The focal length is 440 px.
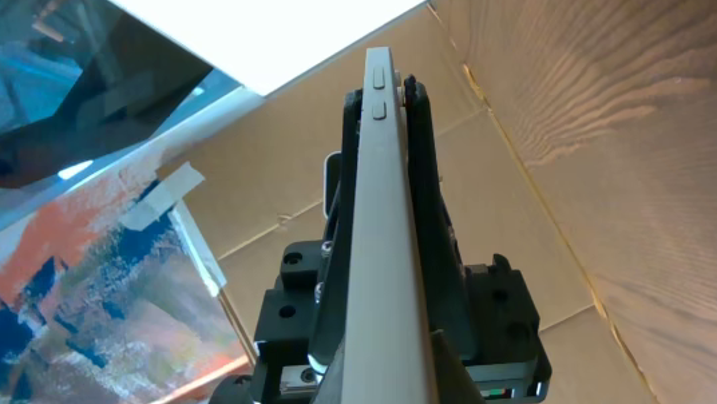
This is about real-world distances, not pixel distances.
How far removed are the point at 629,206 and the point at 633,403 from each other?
0.483 m

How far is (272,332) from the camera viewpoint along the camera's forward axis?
159 millimetres

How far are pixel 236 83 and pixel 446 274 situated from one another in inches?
29.57

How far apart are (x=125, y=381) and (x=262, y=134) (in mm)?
540

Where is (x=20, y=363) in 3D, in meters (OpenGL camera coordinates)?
(-0.664, -0.317, -0.878)

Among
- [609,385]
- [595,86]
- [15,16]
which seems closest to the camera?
[595,86]

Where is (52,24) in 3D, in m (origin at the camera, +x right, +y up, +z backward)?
(-0.377, 0.219, -0.552)

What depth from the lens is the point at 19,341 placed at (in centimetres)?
87.8

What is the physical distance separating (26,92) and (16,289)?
0.456 meters

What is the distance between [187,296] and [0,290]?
1.315 ft

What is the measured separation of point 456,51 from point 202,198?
522mm

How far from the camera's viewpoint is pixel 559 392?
70.8 centimetres

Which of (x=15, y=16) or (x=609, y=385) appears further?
(x=609, y=385)

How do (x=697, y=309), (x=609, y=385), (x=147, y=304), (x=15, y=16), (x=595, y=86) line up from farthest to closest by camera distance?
(x=147, y=304) > (x=609, y=385) > (x=15, y=16) > (x=697, y=309) > (x=595, y=86)

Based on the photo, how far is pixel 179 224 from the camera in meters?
0.815

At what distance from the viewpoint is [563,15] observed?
13.24 inches

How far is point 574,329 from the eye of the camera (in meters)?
0.706

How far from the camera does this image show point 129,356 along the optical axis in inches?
32.92

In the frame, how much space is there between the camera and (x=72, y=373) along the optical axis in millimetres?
857

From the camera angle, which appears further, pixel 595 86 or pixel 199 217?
pixel 199 217

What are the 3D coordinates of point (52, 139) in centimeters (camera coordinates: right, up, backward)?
(-51.4, 10.5, -75.2)

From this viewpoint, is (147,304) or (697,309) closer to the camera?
(697,309)

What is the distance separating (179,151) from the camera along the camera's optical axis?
81.6 centimetres
